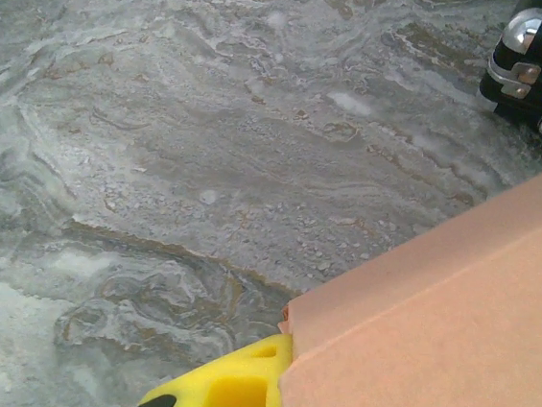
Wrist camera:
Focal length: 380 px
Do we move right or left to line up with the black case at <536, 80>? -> right
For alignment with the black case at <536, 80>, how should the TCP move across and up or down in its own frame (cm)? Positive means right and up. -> (13.0, 5.1)
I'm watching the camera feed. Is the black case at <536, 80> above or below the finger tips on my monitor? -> above
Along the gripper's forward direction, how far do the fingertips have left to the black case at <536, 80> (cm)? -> 14.4
